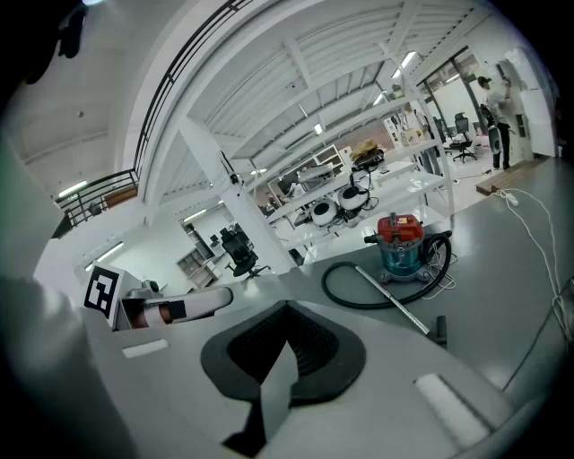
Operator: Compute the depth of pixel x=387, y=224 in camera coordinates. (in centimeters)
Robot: 73.0
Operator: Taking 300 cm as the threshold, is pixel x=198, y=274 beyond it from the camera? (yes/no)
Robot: yes
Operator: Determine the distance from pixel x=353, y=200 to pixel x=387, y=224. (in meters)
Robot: 0.536
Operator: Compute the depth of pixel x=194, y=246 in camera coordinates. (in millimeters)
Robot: 4018
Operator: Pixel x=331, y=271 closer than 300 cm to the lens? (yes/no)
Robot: yes
